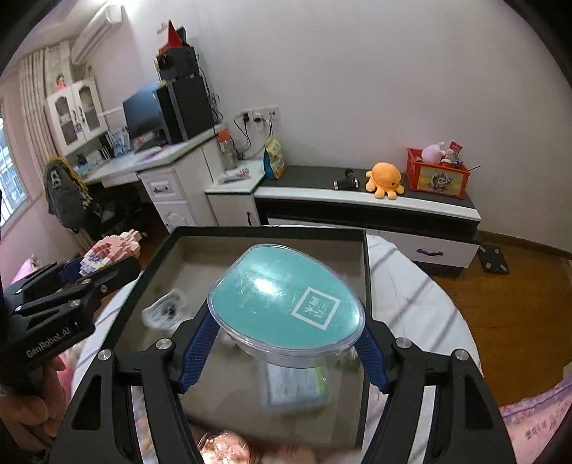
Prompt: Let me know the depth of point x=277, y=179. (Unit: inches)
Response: 46.8

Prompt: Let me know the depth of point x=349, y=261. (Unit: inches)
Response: 11.0

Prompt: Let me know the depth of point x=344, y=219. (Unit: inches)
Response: 40.2

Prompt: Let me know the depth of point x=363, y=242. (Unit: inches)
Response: 10.0

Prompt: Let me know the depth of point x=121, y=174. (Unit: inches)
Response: 41.4

